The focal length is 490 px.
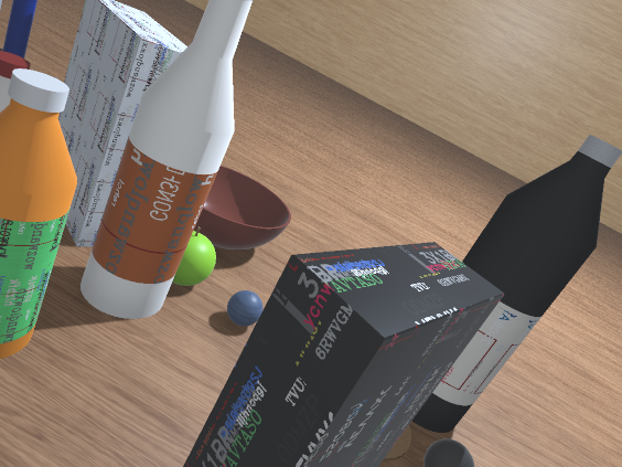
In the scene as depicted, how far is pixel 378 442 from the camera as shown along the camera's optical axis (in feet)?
1.108

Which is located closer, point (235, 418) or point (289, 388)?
point (289, 388)

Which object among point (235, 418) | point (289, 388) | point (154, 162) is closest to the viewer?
point (289, 388)

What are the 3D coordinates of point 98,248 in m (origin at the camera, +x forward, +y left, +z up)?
(0.421, 0.180, -0.013)

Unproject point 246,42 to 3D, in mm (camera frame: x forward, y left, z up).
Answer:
(2765, 360, 1066)

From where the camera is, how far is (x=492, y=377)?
1.570 feet

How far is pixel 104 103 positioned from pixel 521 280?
1.350 feet

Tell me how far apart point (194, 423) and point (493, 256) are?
0.943ft

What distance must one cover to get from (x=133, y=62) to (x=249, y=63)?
5.912 ft

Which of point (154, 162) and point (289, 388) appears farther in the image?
point (154, 162)

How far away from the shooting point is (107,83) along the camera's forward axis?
461 millimetres

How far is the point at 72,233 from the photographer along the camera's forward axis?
0.505 metres

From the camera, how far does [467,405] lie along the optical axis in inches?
19.28

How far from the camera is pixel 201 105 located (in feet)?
1.210

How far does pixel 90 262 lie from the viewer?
1.415 ft

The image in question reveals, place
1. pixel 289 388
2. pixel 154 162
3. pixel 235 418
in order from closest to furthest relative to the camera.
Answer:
1. pixel 289 388
2. pixel 235 418
3. pixel 154 162

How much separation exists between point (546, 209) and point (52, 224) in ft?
1.238

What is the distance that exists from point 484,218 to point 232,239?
3.771 feet

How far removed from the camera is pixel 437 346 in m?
0.285

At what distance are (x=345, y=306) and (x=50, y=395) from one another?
242 mm

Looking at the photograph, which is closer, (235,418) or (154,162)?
(235,418)

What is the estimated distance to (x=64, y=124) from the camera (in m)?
0.535

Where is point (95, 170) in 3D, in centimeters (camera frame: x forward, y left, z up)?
(47.1, 20.5, 6.0)
